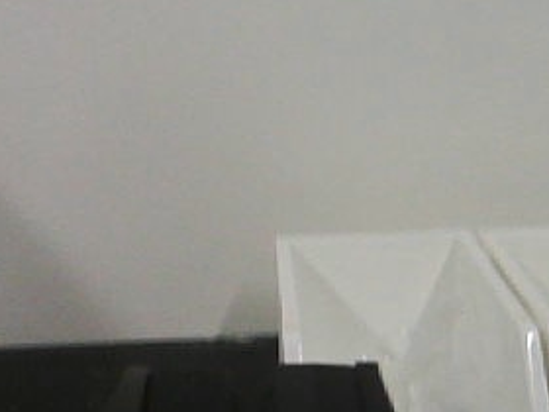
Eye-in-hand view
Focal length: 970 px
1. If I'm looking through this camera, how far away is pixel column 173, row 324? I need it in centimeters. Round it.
The depth is 84 cm.
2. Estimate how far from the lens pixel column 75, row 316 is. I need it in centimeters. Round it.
Maybe 84 cm.
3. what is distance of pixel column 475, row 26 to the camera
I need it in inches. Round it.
It's about 30 in away.
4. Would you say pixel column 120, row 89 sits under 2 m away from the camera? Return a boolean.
true
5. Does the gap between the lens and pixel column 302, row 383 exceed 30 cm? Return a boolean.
false
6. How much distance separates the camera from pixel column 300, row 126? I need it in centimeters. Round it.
It's 79 cm away.
